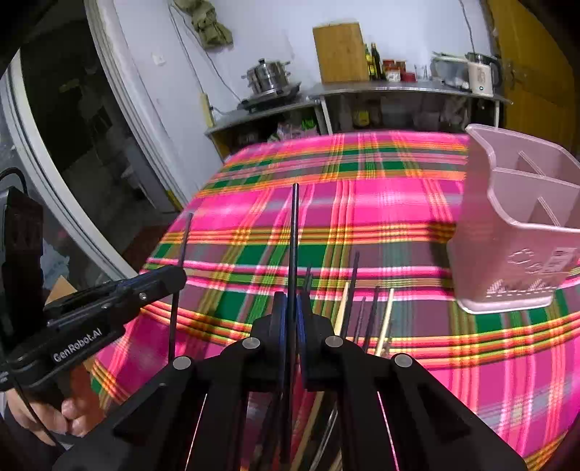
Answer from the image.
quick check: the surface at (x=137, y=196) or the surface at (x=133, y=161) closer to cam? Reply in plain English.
The surface at (x=133, y=161) sits closer.
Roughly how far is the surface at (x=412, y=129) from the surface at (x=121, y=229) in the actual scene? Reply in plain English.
3.17 metres
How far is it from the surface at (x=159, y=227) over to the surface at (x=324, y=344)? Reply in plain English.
Best guess: 2.23 metres.
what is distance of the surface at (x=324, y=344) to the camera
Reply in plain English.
The depth is 0.08 metres.
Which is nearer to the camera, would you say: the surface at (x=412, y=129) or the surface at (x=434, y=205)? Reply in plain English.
The surface at (x=434, y=205) is nearer.
